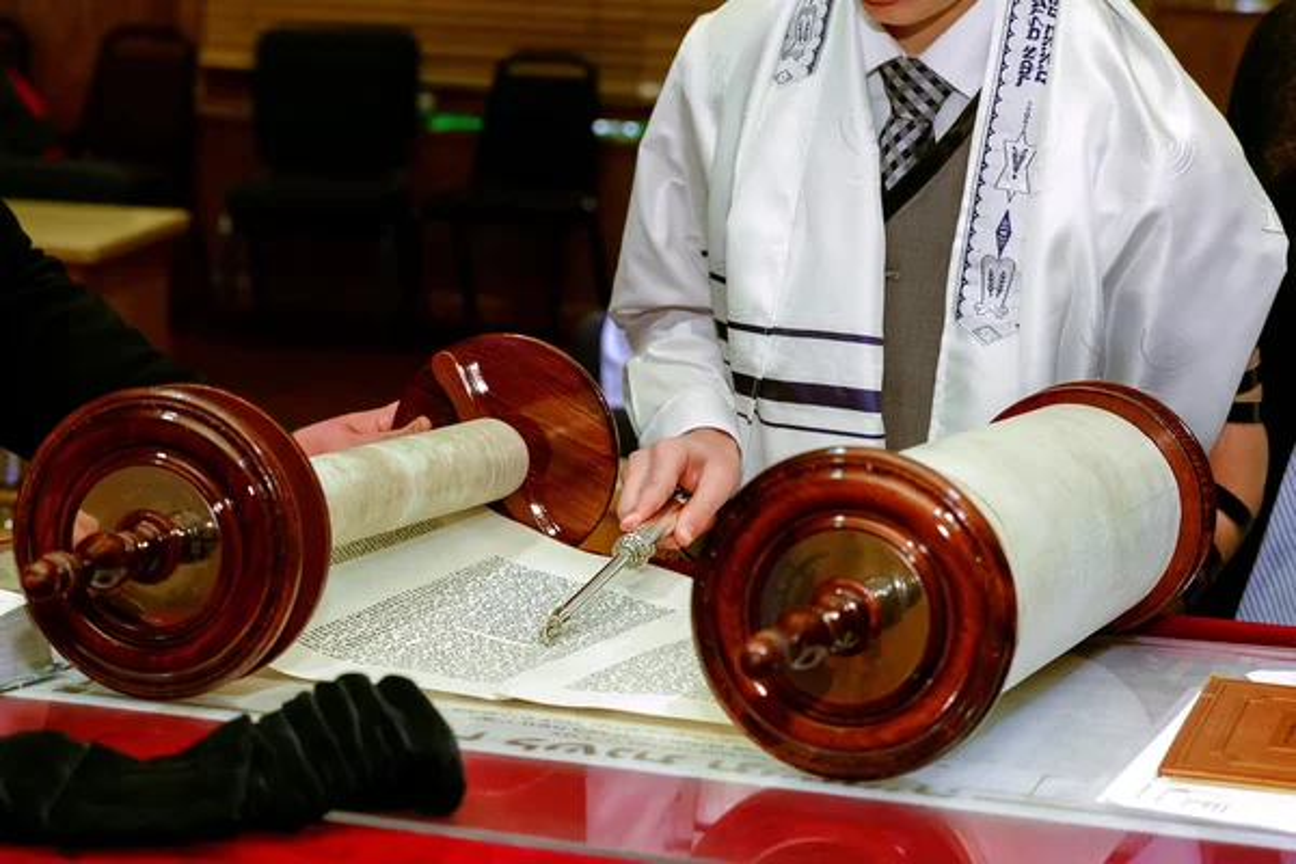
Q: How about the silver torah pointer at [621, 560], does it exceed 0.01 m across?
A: yes
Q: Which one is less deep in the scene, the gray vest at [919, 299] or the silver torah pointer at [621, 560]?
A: the silver torah pointer
